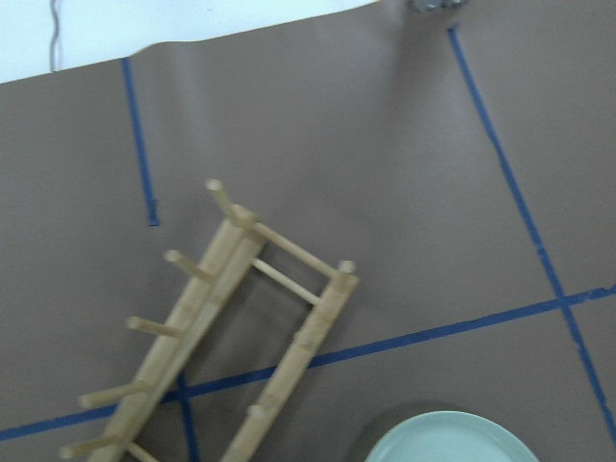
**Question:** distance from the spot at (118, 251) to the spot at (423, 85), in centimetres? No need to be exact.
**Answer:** around 39 centimetres

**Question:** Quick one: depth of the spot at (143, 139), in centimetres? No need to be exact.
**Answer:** around 52 centimetres

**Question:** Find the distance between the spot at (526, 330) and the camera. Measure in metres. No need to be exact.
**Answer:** around 0.45 metres

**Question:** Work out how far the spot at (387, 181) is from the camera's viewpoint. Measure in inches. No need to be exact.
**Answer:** around 20 inches

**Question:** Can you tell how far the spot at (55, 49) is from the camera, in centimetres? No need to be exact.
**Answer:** around 66 centimetres

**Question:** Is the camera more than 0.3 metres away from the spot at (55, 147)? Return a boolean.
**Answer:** true

